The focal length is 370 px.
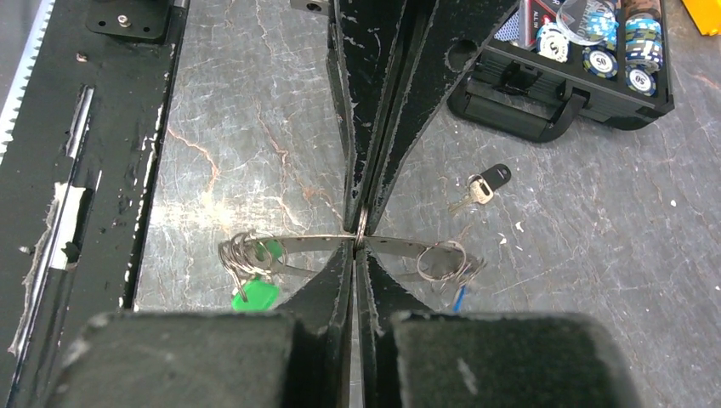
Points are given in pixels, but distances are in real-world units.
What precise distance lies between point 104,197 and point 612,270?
0.491 metres

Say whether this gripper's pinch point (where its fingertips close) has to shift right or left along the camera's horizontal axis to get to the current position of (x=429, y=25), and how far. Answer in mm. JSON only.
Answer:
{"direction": "right", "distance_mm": 20}

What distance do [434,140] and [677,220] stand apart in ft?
0.962

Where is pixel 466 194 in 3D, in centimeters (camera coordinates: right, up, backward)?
(11.0, 1.1, -37.4)

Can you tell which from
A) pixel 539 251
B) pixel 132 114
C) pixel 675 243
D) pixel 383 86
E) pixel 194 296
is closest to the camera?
pixel 383 86

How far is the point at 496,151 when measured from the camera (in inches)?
15.62

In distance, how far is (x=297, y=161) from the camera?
354 mm

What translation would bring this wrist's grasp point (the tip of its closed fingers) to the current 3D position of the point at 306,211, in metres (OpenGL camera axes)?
(-0.047, 0.011, -0.191)

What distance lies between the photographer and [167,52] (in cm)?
36.5

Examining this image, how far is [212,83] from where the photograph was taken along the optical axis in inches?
14.33

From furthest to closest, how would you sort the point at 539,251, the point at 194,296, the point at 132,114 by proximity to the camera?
the point at 539,251 > the point at 132,114 > the point at 194,296

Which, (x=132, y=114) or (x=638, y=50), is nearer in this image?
(x=132, y=114)

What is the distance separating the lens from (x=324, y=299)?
8.6 cm

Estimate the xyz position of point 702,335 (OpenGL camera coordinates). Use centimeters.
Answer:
(34.9, -13.2, -37.1)

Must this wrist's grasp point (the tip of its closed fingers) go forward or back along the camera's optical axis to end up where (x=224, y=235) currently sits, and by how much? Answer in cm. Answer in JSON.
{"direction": "forward", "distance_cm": 17.2}

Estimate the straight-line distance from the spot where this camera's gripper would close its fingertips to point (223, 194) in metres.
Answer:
0.221

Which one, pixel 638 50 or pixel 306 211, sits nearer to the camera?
pixel 306 211

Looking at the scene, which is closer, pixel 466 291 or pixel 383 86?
pixel 383 86

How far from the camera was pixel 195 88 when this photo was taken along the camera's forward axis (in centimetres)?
35.9

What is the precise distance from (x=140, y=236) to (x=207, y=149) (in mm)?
96

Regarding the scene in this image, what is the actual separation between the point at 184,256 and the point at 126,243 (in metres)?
0.049

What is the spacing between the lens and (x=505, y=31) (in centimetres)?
38.1

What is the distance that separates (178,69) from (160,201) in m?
0.138

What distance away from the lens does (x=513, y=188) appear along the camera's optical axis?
1.268ft

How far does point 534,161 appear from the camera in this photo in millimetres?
401

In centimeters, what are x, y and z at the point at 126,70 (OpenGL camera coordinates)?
(-22.4, 13.0, -35.1)

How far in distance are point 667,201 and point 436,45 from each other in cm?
45.9
